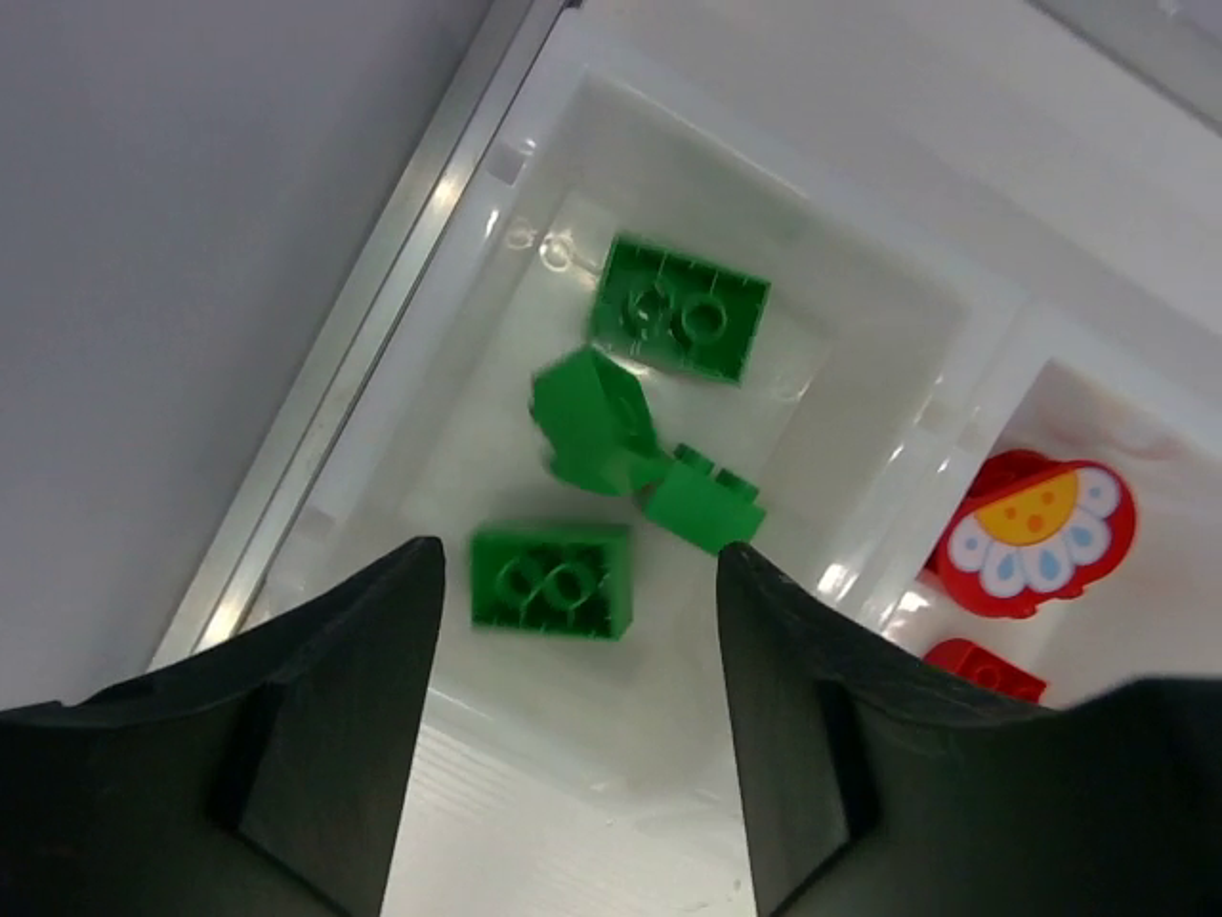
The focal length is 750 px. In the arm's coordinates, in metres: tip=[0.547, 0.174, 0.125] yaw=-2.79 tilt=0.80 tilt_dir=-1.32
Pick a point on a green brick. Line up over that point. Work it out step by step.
Green brick: pixel (558, 577)
Where the gripper would land: (559, 498)
Gap right in the image ≈ -0.001 m
Gap up in the image ≈ -0.021 m
Image right, in the arm's axes = (cos(yaw), sin(yaw)) = (cos(-2.79), sin(-2.79)) = (-0.939, -0.344)
Image up, in the arm's axes = (-sin(yaw), cos(yaw)) = (0.344, -0.939)
Move = gap right × image right + gap up × image up = -0.001 × (-0.939, -0.344) + (-0.021) × (0.344, -0.939) = (-0.006, 0.020) m
New position = tip + move = (0.547, 0.174) + (-0.006, 0.020) = (0.541, 0.194) m
Distance to move = √((-0.006)² + 0.020²) = 0.021 m
Lined up already (within 0.02 m)? 0.021 ≥ 0.02, so no
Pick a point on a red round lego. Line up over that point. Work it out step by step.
Red round lego: pixel (1041, 526)
Where the gripper would land: (559, 498)
Gap right in the image ≈ 0.140 m
Gap up in the image ≈ -0.005 m
Image right, in the arm's axes = (cos(yaw), sin(yaw)) = (cos(-2.79), sin(-2.79)) = (-0.939, -0.344)
Image up, in the arm's axes = (-sin(yaw), cos(yaw)) = (0.344, -0.939)
Move = gap right × image right + gap up × image up = 0.140 × (-0.939, -0.344) + (-0.005) × (0.344, -0.939) = (-0.133, -0.043) m
New position = tip + move = (0.547, 0.174) + (-0.133, -0.043) = (0.414, 0.131) m
Distance to move = √((-0.133)² + (-0.043)²) = 0.140 m
Lined up already (within 0.02 m)? 0.140 ≥ 0.02, so no
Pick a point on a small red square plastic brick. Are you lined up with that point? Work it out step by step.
Small red square plastic brick: pixel (961, 658)
Where the gripper would land: (559, 498)
Gap right in the image ≈ 0.131 m
Gap up in the image ≈ -0.053 m
Image right, in the arm's axes = (cos(yaw), sin(yaw)) = (cos(-2.79), sin(-2.79)) = (-0.939, -0.344)
Image up, in the arm's axes = (-sin(yaw), cos(yaw)) = (0.344, -0.939)
Move = gap right × image right + gap up × image up = 0.131 × (-0.939, -0.344) + (-0.053) × (0.344, -0.939) = (-0.141, 0.005) m
New position = tip + move = (0.547, 0.174) + (-0.141, 0.005) = (0.406, 0.179) m
Distance to move = √((-0.141)² + 0.005²) = 0.141 m
Lined up (within 0.02 m)? 0.141 ≥ 0.02, so no
